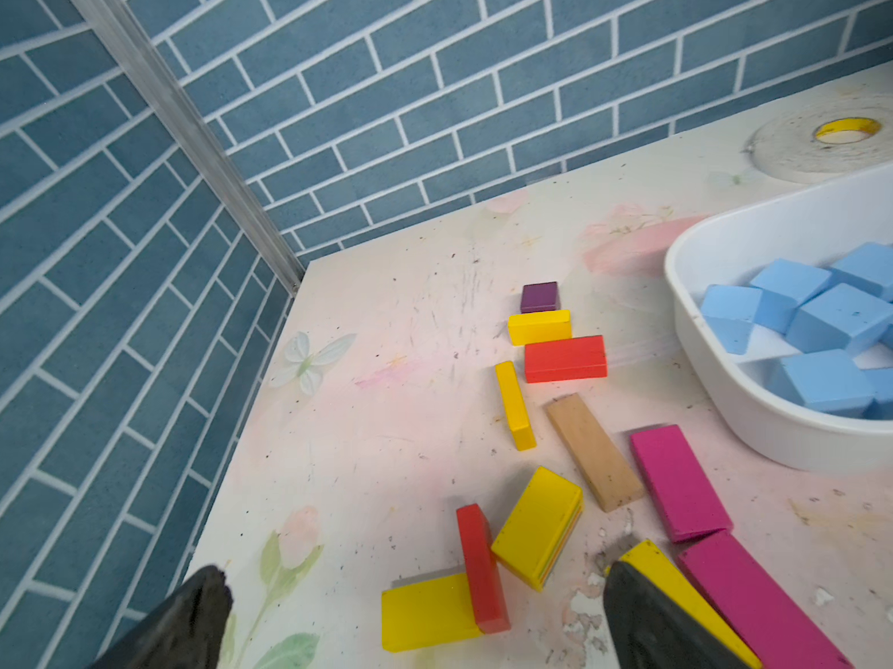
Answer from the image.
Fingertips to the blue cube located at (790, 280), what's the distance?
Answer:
31.1 centimeters away.
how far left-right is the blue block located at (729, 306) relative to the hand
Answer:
21.2 centimeters to the right.
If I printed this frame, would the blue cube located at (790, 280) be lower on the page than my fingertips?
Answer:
No.
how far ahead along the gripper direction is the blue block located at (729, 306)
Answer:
The blue block located at (729, 306) is 17.9 centimeters ahead.
